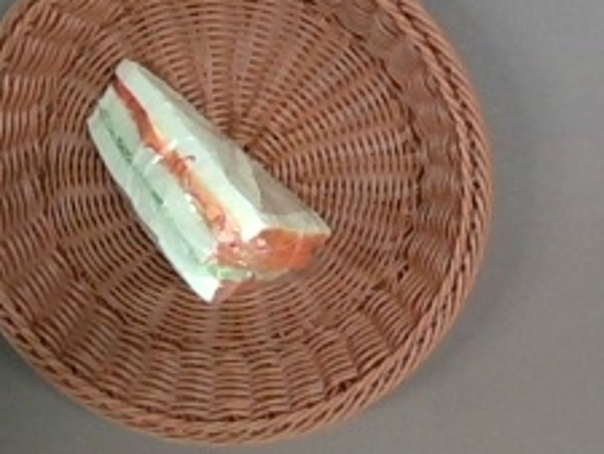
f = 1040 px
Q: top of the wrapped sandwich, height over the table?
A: 130 millimeters
